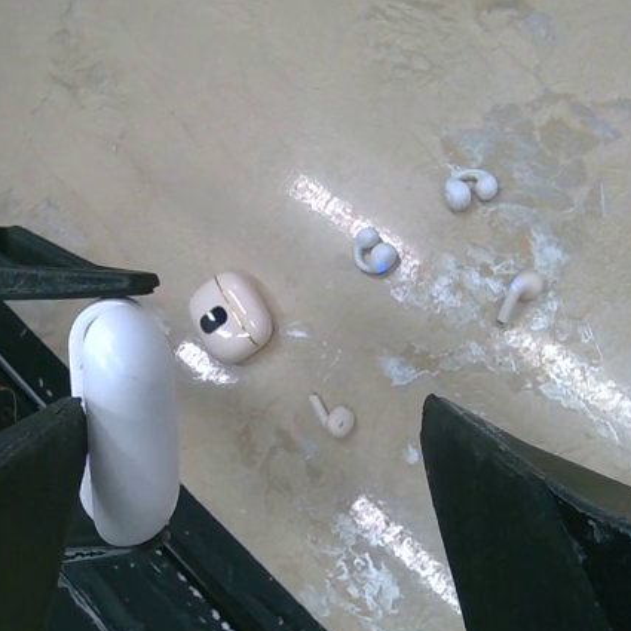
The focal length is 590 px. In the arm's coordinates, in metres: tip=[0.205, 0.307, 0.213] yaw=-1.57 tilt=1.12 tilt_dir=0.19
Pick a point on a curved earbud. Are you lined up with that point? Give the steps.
Curved earbud: pixel (368, 242)
Going straight down, the gripper lands at: (386, 437)
Error right in the picture ≈ -0.003 m
Error up in the picture ≈ 0.111 m
Picture right, in the arm's axes = (cos(yaw), sin(yaw)) = (cos(-1.57), sin(-1.57)) = (0.001, -1.000)
Picture up, in the arm's axes = (-sin(yaw), cos(yaw)) = (1.000, 0.001)
Move = error right × picture right + error up × picture up = -0.003 × (0.001, -1.000) + 0.111 × (1.000, 0.001) = (0.111, 0.003) m
Target = tip + move = (0.205, 0.307) + (0.111, 0.003) = (0.316, 0.310) m
Distance to move = √(0.111² + 0.003²) = 0.111 m
Lined up (within 0.02 m)? 0.111 ≥ 0.02, so no
